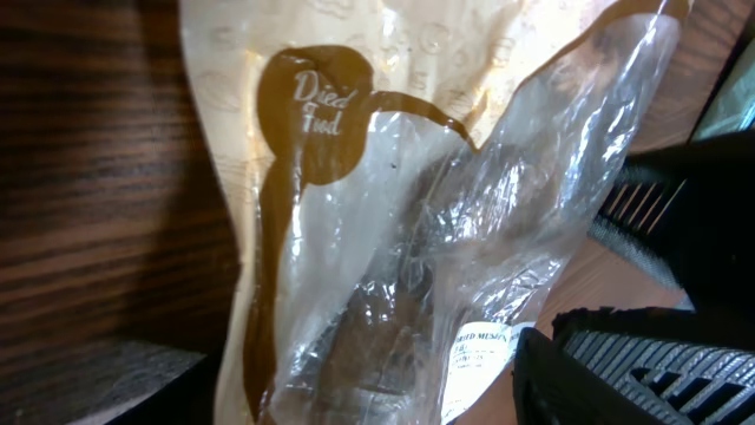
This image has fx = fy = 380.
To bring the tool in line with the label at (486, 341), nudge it right.
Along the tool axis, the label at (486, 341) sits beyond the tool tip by 14 millimeters.
